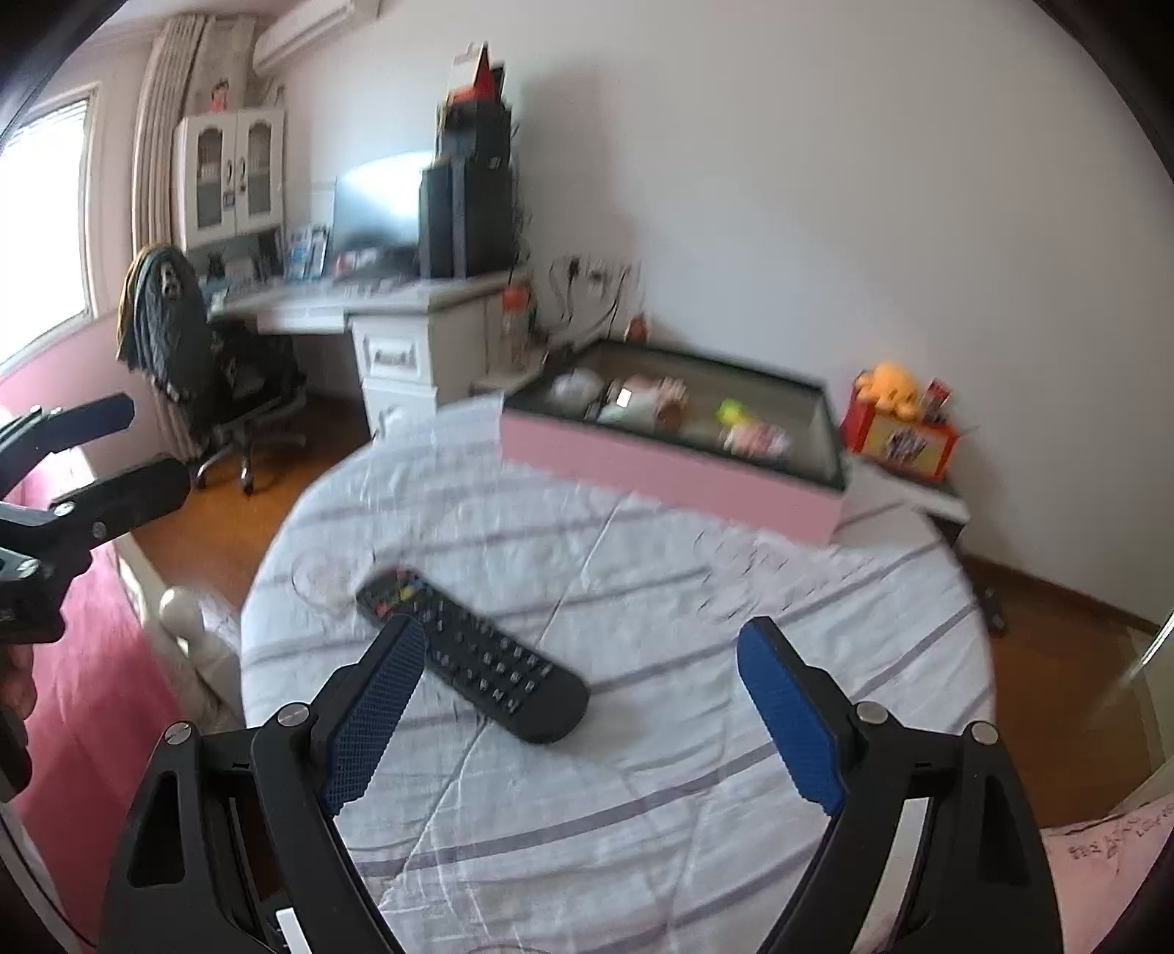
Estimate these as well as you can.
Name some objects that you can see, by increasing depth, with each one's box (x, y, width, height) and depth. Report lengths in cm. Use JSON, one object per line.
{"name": "black remote control", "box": [357, 567, 232, 176], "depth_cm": 19.7}
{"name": "pink storage box", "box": [501, 341, 344, 204], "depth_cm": 30.0}
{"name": "orange plush toy", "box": [855, 363, 66, 58], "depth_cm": 98.5}
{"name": "red box", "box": [841, 391, 118, 91], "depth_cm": 101.0}
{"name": "black computer tower", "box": [420, 157, 96, 121], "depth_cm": 104.0}
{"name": "white desk", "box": [210, 272, 299, 163], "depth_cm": 106.9}
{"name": "computer monitor", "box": [327, 151, 108, 123], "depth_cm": 133.1}
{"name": "black office chair", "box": [195, 324, 112, 171], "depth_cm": 145.6}

